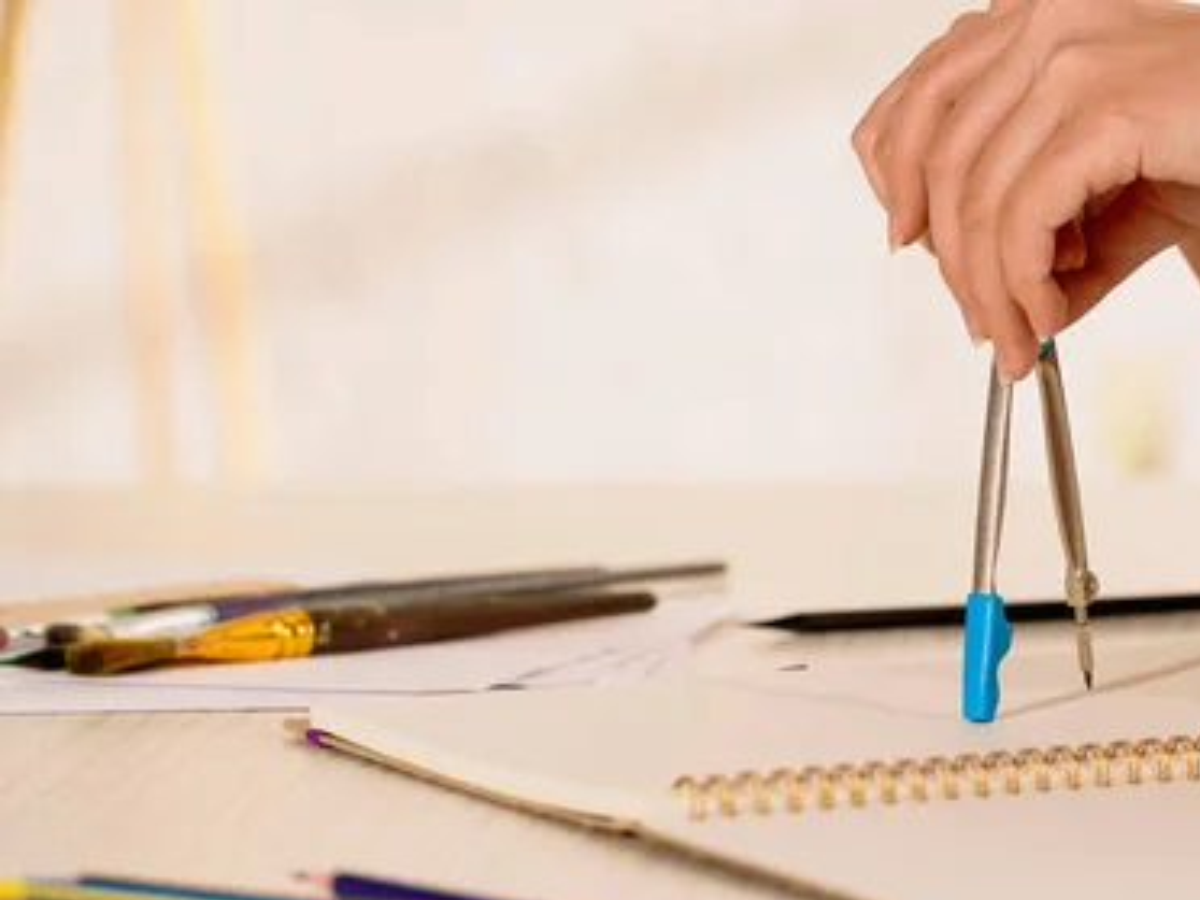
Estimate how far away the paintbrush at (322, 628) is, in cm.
154.8
